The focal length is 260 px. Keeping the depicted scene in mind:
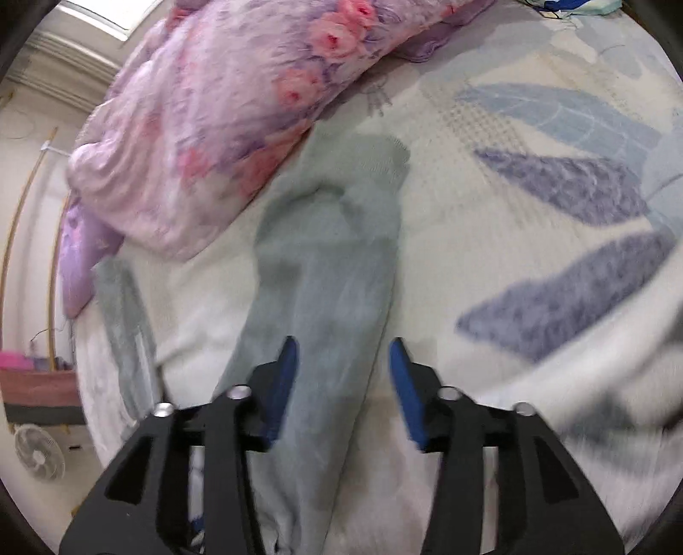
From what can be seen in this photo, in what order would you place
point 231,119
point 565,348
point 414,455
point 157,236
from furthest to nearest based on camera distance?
1. point 157,236
2. point 231,119
3. point 414,455
4. point 565,348

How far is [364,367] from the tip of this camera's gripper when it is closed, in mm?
55

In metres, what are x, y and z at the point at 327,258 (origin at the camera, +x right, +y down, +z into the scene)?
(-0.013, -0.015, 0.199)

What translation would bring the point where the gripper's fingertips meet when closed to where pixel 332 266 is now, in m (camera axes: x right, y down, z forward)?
(-0.010, -0.045, 0.066)

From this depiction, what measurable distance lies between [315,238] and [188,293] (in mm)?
193

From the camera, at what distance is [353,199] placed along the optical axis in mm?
202

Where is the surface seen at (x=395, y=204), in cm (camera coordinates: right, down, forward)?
(3.9, -5.6, 19.2)

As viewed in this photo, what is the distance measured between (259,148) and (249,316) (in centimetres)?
16.2

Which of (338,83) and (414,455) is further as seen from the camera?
(338,83)

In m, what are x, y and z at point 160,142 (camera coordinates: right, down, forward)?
(-0.250, -0.184, 0.255)

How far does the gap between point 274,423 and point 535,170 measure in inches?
8.86

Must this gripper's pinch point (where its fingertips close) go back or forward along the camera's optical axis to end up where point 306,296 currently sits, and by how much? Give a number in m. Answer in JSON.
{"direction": "forward", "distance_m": 0.068}

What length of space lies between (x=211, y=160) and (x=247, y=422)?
246 millimetres

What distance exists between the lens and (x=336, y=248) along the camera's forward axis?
7.84 inches

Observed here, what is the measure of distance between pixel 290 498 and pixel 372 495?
0.266 ft

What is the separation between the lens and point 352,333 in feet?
0.594

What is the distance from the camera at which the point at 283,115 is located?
0.208 m

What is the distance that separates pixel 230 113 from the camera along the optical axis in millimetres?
193

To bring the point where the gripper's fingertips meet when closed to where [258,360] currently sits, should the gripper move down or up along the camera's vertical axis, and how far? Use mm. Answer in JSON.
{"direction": "down", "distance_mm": 34}

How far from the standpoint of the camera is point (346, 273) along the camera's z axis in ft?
0.629

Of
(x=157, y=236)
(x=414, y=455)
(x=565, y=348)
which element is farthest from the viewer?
(x=157, y=236)

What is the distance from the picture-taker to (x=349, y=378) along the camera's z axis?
0.581 ft

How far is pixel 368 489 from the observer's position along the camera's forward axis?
167 mm

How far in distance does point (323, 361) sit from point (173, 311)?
0.795 feet

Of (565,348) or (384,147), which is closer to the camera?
(565,348)

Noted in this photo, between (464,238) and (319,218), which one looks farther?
(319,218)

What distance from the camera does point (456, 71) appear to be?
0.183 meters
